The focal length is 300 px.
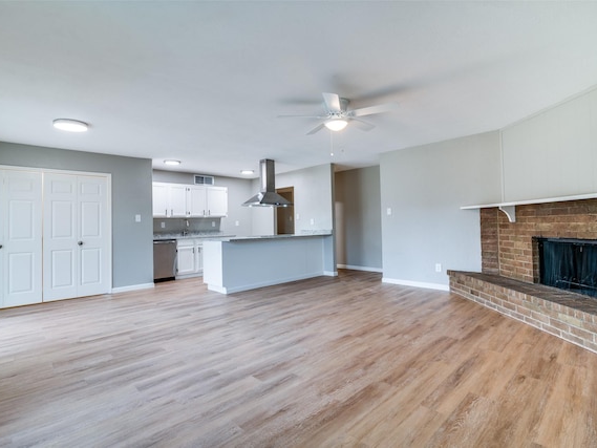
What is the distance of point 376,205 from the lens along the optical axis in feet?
22.8

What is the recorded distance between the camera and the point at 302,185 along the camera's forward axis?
7.06 metres

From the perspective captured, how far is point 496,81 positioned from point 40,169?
20.0ft

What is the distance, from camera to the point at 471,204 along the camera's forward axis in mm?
4653

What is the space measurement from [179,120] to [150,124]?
1.39 feet

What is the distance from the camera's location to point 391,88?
114 inches

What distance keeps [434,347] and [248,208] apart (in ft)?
21.1

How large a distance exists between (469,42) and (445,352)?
244 cm

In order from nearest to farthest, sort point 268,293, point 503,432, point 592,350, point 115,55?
point 503,432, point 115,55, point 592,350, point 268,293

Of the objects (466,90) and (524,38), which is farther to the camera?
(466,90)

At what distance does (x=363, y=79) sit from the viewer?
2.67 m

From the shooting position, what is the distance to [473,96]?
10.3 ft

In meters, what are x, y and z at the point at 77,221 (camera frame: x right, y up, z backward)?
(-3.67, 0.03, -4.78)

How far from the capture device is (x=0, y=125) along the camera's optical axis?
353 cm

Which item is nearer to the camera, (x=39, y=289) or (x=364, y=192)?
(x=39, y=289)

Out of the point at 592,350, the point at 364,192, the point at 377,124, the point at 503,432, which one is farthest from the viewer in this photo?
the point at 364,192

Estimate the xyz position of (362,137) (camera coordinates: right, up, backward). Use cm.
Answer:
(96, 131, -455)

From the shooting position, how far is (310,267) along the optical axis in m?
6.23

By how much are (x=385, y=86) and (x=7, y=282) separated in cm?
565

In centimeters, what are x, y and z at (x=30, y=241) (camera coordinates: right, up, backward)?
(-407, -27, -435)

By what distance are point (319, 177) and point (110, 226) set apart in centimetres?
424

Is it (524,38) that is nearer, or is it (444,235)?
(524,38)

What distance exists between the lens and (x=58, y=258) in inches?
180
